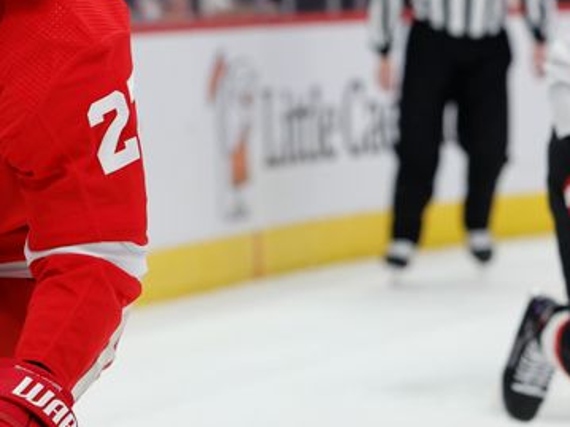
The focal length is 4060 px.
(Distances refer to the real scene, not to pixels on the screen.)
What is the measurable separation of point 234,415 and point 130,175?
203 inches

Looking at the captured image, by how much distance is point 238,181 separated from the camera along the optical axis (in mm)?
14391

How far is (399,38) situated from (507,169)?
3.69 ft

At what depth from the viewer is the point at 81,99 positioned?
183 inches

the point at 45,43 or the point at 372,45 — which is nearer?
the point at 45,43

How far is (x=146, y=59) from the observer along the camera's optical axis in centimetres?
1326

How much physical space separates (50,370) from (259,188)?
401 inches

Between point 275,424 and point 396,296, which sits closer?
point 275,424

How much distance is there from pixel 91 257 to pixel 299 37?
34.9ft

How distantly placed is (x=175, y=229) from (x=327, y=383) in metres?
3.02

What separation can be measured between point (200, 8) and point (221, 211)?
0.98 meters

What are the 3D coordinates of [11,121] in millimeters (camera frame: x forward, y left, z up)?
(4695, 316, 106)

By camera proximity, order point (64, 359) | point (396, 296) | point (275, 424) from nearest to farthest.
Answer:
point (64, 359) → point (275, 424) → point (396, 296)

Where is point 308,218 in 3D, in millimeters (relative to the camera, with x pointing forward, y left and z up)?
(15323, -90, -18)

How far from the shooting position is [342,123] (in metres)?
15.8

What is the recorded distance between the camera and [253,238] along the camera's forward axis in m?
14.6

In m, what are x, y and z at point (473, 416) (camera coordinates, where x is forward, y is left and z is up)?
(9.70, -0.45, -0.48)

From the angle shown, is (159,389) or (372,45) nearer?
(159,389)

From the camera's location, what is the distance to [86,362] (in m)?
4.63

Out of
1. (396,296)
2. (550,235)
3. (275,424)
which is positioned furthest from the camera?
(550,235)

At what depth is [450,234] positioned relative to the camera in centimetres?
1657

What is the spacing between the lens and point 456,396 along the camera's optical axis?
33.5 feet

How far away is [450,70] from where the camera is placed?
46.8ft
